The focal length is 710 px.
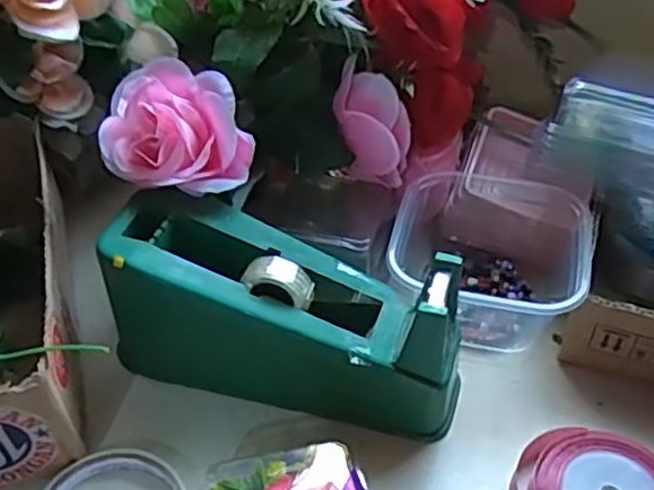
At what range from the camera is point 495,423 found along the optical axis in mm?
419

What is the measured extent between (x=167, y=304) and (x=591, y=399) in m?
0.26

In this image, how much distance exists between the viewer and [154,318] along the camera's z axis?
0.41 m

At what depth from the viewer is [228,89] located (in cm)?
42.3

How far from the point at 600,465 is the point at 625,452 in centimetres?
1.7

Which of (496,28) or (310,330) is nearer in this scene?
(310,330)

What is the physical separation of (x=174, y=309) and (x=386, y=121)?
0.19 m

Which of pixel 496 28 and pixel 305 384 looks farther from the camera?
pixel 496 28

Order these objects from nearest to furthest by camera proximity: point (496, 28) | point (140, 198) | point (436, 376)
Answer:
point (436, 376) < point (140, 198) < point (496, 28)

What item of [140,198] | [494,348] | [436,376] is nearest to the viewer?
[436,376]

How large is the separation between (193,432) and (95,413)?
0.204ft

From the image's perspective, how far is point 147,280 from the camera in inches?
15.40

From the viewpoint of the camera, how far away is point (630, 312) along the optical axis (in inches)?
16.16

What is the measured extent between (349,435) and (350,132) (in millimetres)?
198

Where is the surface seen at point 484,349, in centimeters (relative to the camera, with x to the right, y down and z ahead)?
(10.1, 6.9, 45.9)

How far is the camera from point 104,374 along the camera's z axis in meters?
0.45

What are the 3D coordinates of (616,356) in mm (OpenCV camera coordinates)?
(173, 68, 431)

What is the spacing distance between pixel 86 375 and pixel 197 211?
0.441 ft

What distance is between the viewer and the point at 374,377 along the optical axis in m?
0.38

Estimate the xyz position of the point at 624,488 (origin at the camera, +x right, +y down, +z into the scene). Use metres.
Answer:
(0.154, 0.127, 0.365)

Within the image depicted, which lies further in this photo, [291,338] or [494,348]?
[494,348]

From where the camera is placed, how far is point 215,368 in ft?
1.35

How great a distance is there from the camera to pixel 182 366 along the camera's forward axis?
41.8 centimetres
